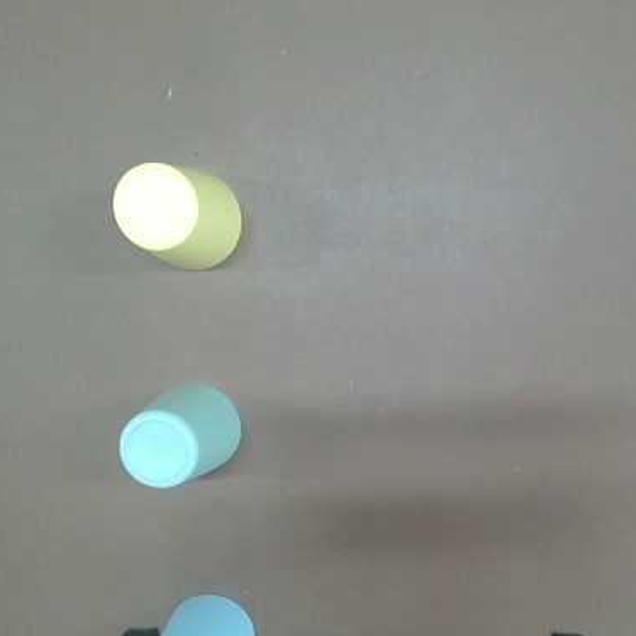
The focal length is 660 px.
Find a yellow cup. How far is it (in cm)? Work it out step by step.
Location: (177, 212)
Endpoints: (158, 255), (196, 170)
Apparent size = sqrt((196 - 158)^2 + (255 - 170)^2) = 93 px
Physical size: about 6.3 cm
Depth = focal length * physical size / apparent size = 660 * 6.3 / 93 = 44.7 cm
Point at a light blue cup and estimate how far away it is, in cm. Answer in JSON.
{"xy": [185, 433], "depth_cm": 45.5}
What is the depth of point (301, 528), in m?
0.554
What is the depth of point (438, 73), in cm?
49.5
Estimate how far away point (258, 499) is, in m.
0.550
